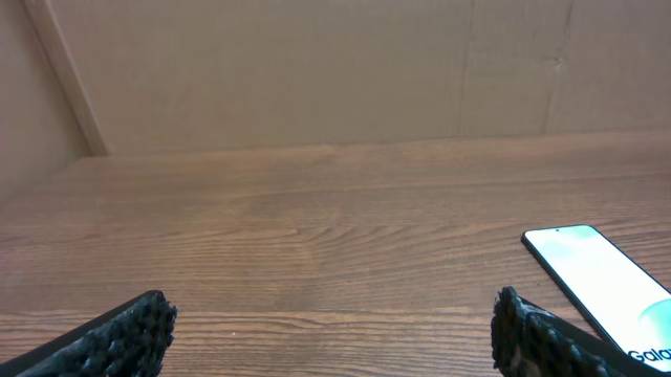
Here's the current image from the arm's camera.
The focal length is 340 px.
Camera-to-surface at (644, 68) range? A rough figure will do. Say it as you would aloud.
Fifty-four centimetres
Compare the depth of the surface at (42, 339) and the surface at (114, 272); which is closer to the camera?
The surface at (42, 339)
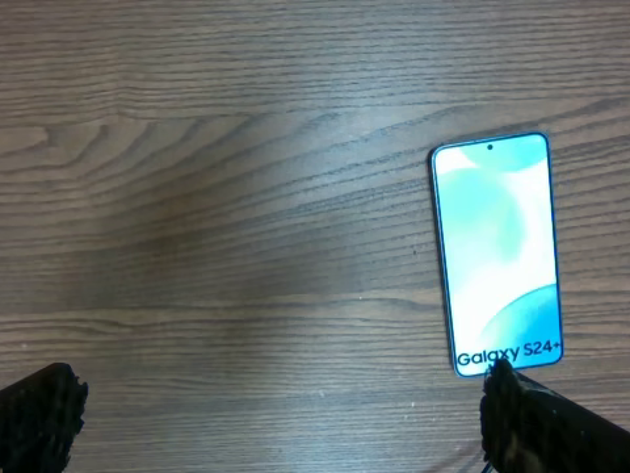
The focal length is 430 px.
Camera-to-surface at (12, 310) range? A rough figure will do. Say it as you would aloud.
Twenty-eight centimetres
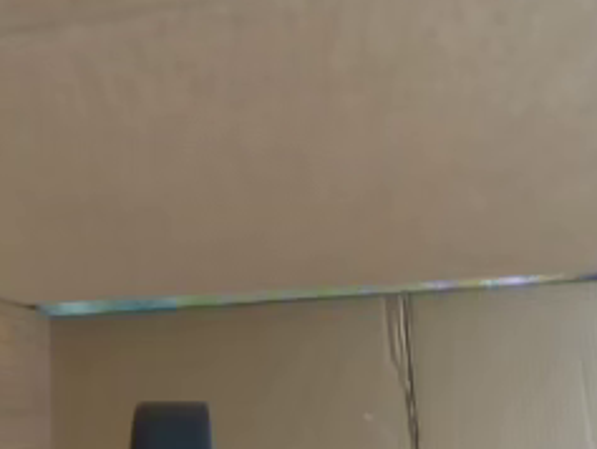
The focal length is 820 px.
Camera-to-surface at (381, 114) range? A rough figure will do. Say it as you would aloud.
Forty-four centimetres
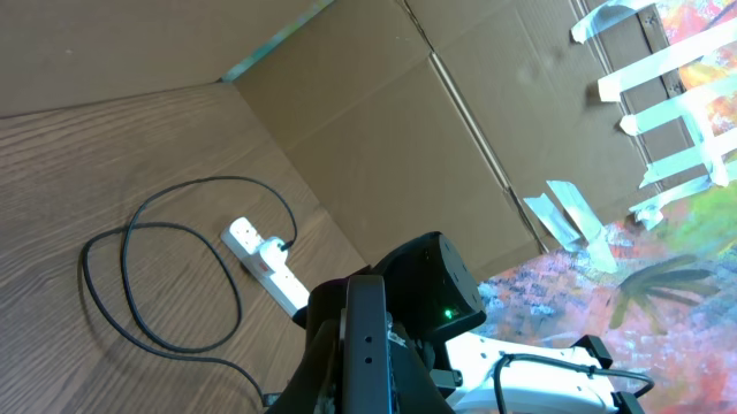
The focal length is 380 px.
Camera-to-surface at (711, 37) range? A rough figure will do. Say it as you would aloud.
Seventy-seven centimetres
